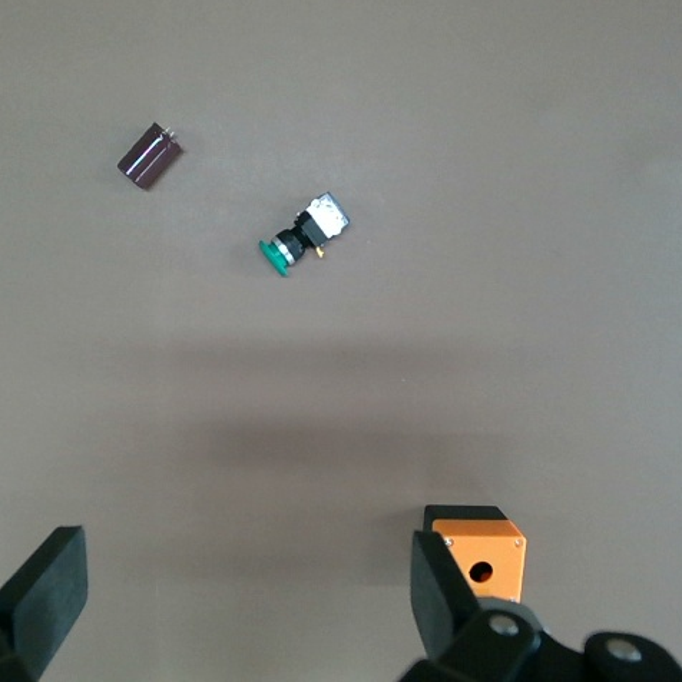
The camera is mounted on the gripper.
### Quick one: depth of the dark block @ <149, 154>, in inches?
18.7 in

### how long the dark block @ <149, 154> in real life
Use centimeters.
5.2 cm

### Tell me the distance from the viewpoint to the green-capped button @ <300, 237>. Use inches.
19.3 in

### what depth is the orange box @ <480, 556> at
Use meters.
0.502 m

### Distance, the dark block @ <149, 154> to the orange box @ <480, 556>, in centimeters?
46.3 cm

